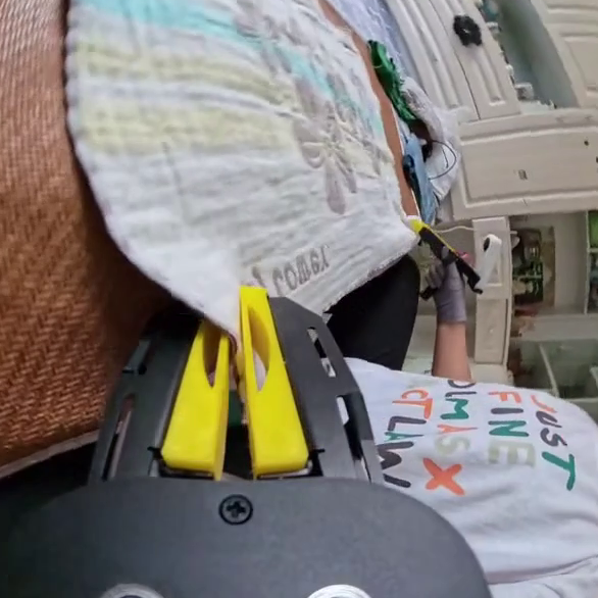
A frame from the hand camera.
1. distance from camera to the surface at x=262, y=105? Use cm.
32.6
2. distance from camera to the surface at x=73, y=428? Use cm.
16.2
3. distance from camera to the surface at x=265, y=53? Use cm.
34.0
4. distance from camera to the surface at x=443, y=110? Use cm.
181.2
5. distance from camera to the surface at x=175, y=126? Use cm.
21.1
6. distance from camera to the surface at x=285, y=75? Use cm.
38.0
